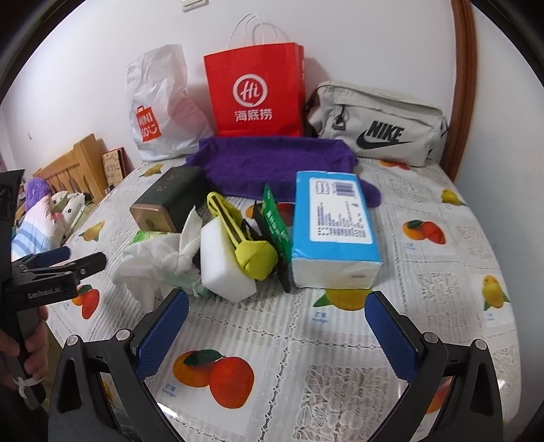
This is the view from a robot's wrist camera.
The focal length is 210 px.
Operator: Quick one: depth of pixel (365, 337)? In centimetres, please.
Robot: 17.6 centimetres.
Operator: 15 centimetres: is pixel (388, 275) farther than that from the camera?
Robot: Yes.
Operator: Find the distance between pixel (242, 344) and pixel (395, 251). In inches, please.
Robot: 8.8 inches.
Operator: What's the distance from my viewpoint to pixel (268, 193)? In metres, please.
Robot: 0.272 metres.
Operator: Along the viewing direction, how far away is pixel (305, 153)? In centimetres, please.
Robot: 46.7 centimetres.
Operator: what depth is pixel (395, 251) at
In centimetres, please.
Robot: 25.2 centimetres.
